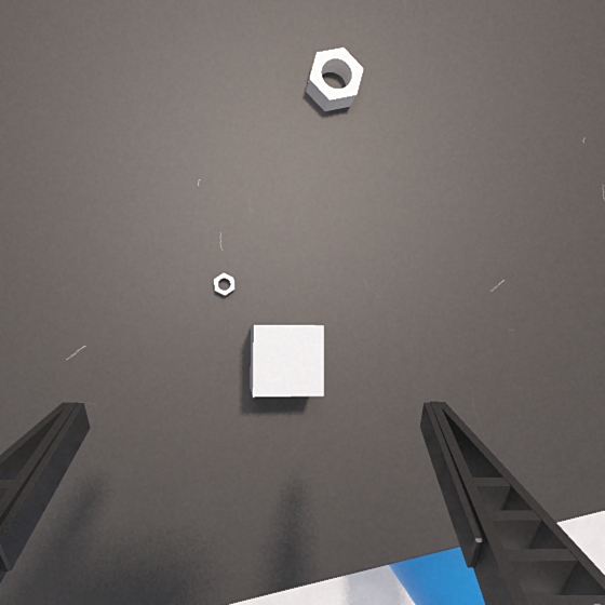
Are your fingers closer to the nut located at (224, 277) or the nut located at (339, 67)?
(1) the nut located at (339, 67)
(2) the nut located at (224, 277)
2

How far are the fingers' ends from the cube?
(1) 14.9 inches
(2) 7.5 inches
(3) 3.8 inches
3

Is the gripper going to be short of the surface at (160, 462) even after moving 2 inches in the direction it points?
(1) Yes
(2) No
1

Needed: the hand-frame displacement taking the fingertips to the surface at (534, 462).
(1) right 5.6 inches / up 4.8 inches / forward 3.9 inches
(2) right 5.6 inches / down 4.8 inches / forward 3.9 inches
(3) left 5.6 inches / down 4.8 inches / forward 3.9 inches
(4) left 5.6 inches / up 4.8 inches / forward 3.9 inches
2

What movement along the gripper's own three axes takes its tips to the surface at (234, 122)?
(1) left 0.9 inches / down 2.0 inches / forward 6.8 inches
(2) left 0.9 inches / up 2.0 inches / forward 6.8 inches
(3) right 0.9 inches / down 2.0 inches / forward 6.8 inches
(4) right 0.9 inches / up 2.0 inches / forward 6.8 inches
2

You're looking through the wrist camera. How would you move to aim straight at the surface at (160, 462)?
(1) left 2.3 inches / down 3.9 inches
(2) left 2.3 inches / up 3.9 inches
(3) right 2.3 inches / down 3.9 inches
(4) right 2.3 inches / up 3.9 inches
1

